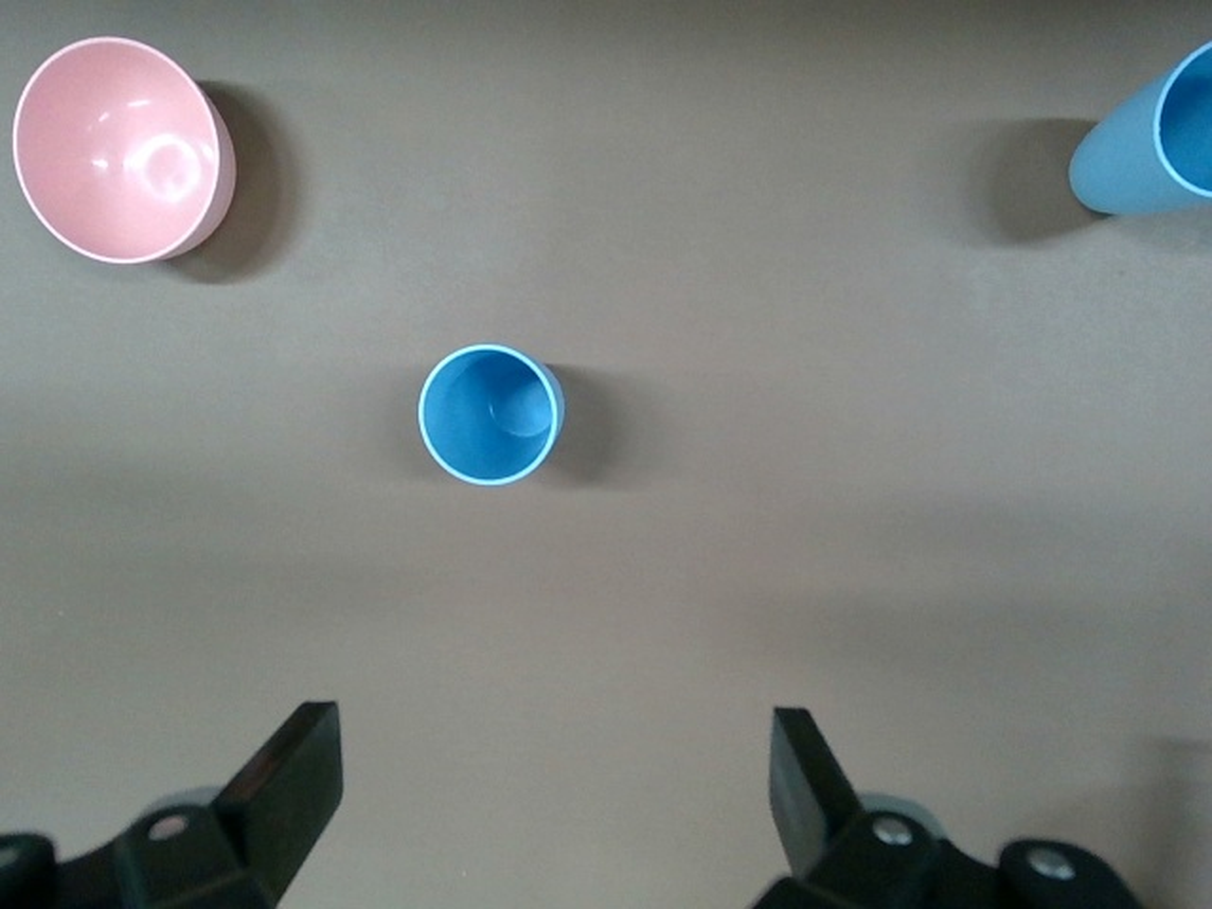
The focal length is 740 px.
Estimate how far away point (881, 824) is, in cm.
10.5
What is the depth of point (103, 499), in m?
0.55
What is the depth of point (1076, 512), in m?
0.49
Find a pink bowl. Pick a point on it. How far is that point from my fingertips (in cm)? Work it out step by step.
Where the fingertips would meet: pixel (562, 724), depth ≈ 16.4 cm
Pink bowl: pixel (118, 146), depth ≈ 49.4 cm
Forward = object depth − fingertip depth = 49.4 − 16.4 = 33.0 cm
Right of the fingertips ≈ -32.4 cm
Down from the fingertips ≈ -27.1 cm
Total distance = √(forward² + right² + down²) = √(33.0² + (-32.4)² + (-27.1)²) = 53.6 cm
